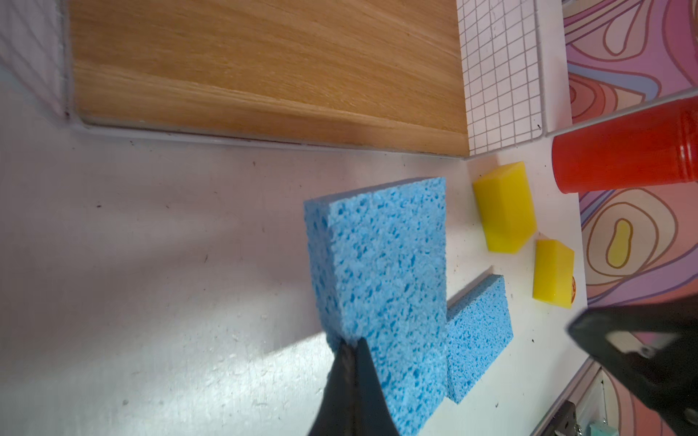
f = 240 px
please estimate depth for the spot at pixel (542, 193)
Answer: About 39.9 cm.
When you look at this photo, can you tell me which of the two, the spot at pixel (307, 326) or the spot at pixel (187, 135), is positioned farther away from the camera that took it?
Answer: The spot at pixel (307, 326).
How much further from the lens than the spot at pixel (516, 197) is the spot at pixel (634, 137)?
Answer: About 6.6 cm.
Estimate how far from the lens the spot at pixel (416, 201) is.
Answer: About 10.3 cm.
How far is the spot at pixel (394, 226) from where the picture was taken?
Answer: About 9.5 cm.
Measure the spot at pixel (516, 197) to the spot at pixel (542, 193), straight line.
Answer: About 16.7 cm.
